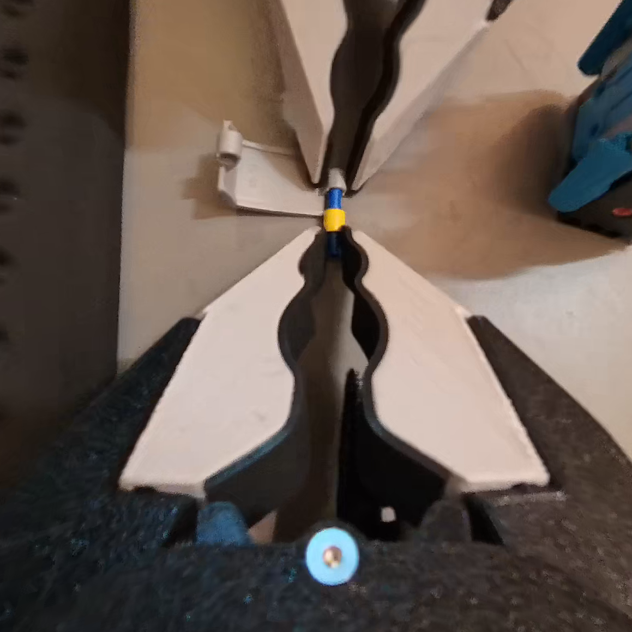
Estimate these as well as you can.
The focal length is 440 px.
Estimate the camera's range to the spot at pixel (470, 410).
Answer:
7.5cm
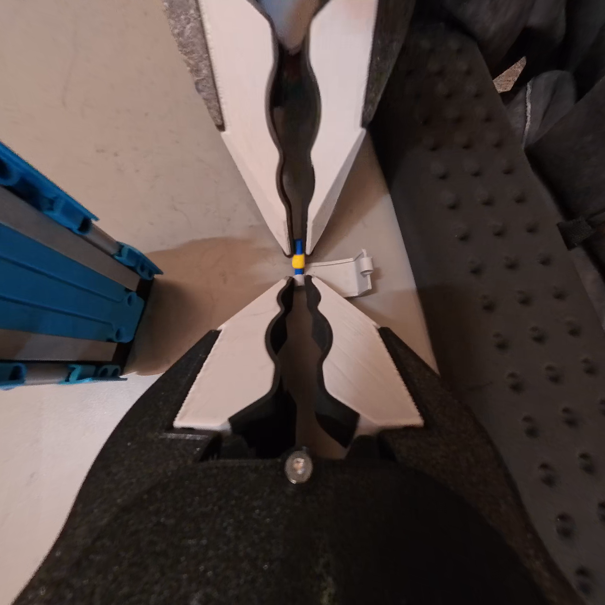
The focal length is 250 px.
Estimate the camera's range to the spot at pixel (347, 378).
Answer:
7.5cm
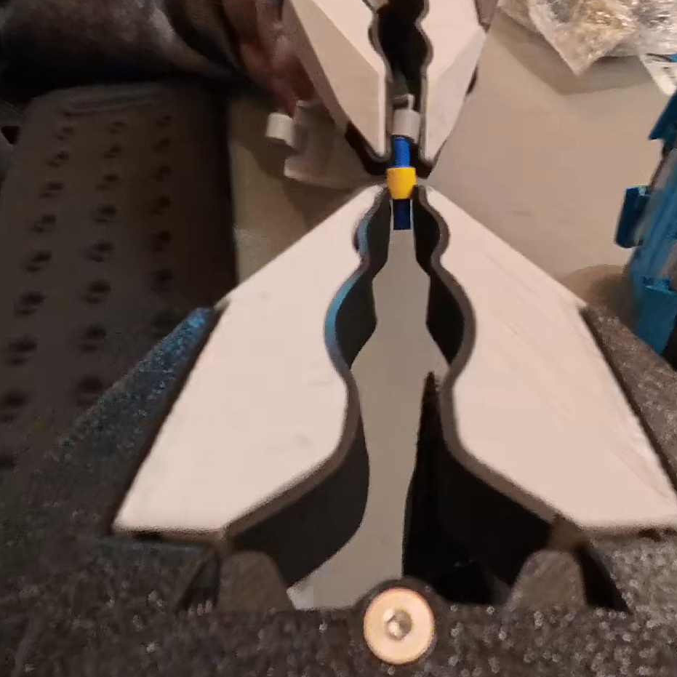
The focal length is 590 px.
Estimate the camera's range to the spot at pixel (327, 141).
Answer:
17.1cm
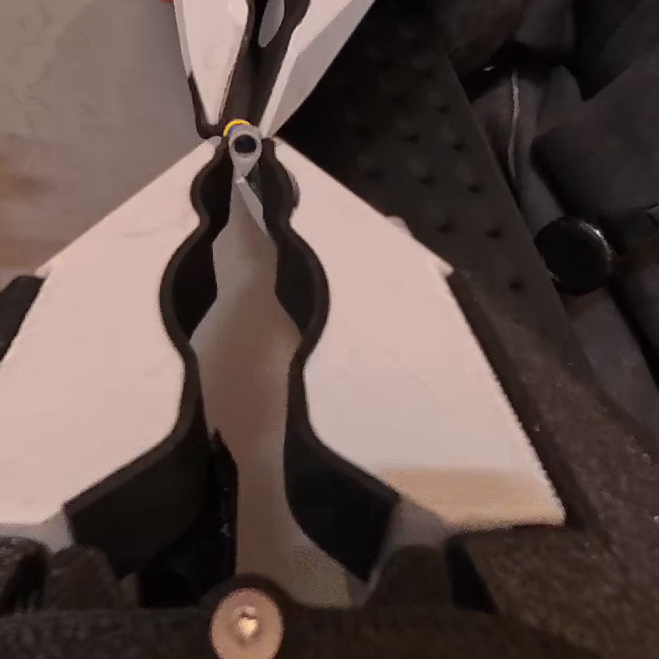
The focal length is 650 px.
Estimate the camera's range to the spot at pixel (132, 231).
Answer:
9.9cm
